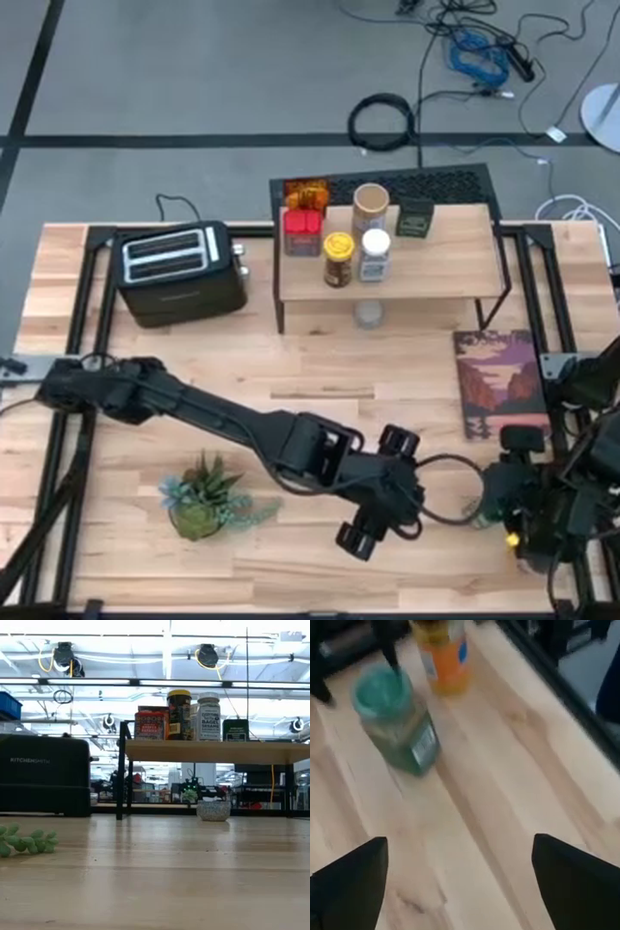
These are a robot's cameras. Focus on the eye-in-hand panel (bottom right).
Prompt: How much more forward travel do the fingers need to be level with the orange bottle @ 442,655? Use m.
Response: 0.216 metres

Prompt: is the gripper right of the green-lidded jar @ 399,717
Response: yes

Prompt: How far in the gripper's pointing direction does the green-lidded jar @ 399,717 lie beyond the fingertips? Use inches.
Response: 5.3 inches

